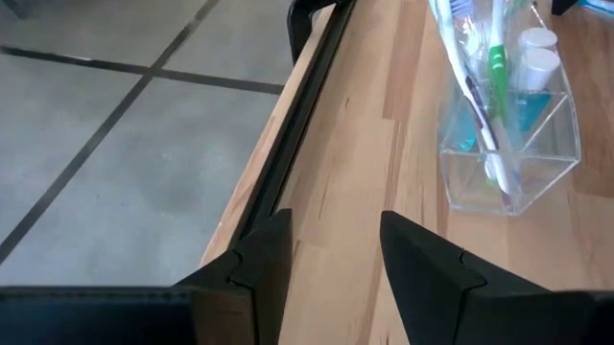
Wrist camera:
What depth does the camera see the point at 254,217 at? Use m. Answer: Depth: 0.260 m.
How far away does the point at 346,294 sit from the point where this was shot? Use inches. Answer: The camera is 9.1 in from the point at 346,294.
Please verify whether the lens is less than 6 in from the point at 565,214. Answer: no
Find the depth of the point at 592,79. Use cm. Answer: Estimated at 32.0 cm.
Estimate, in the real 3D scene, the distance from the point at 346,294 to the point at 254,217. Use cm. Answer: roughly 9.6 cm
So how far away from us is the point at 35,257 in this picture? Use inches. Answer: It's 49.6 in away.
